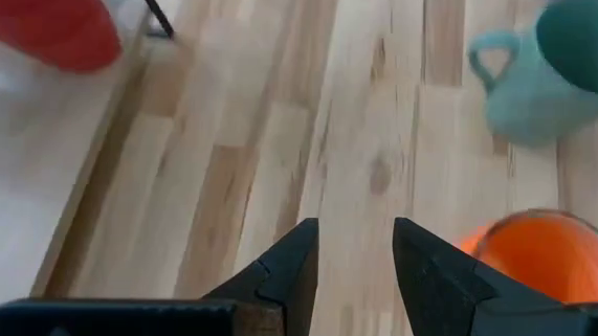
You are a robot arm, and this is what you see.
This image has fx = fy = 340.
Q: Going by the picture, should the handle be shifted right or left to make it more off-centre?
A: right
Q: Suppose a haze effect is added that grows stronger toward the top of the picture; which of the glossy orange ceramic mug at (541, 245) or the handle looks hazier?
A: the handle
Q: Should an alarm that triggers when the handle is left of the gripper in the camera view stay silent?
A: yes
